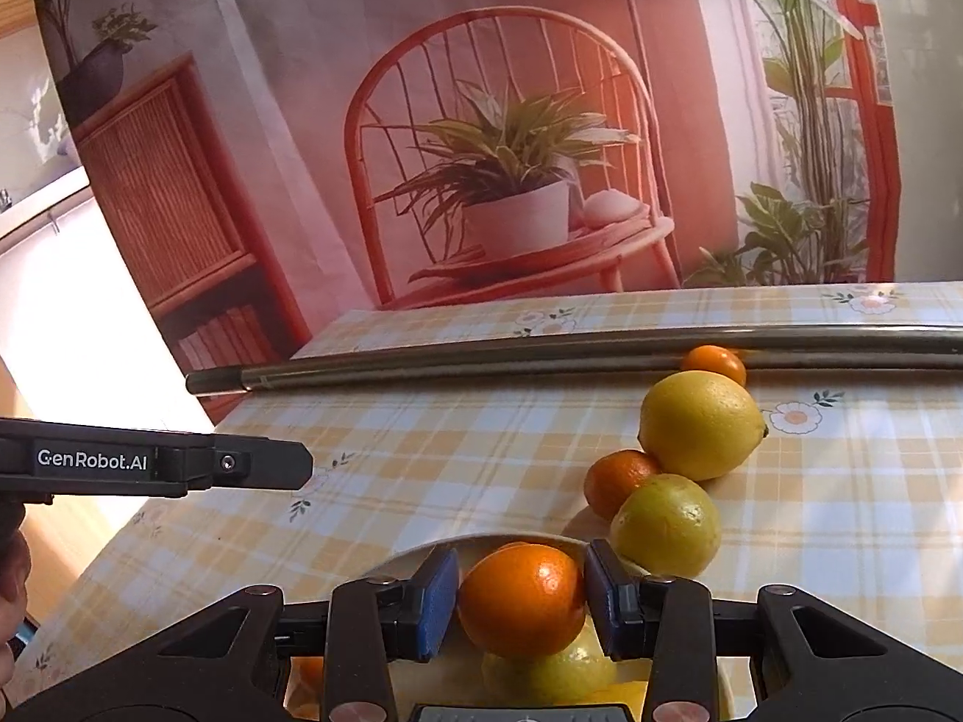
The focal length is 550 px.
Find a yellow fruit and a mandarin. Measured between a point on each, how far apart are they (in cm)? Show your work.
Yellow fruit: at (666, 528), depth: about 21.0 cm
Mandarin: at (621, 471), depth: about 25.5 cm
Gap in the image plane: about 2.2 cm
Depth gap = 25.5 - 21.0 = 4.5 cm
Distance = sqrt(gap in the image plane^2 + depth gap^2) = sqrt(2.2^2 + 4.5^2) = 5.0 cm
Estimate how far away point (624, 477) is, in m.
0.253
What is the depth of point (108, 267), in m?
0.938
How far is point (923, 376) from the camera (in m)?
0.278
